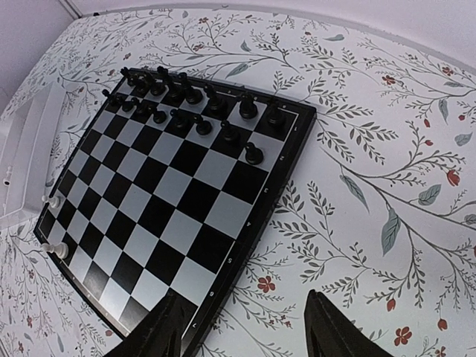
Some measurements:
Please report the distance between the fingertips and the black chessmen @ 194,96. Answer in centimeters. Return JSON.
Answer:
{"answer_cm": 22.3}
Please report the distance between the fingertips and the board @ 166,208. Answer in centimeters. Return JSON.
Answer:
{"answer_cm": 15.2}
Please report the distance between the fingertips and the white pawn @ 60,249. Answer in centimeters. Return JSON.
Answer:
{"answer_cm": 25.1}
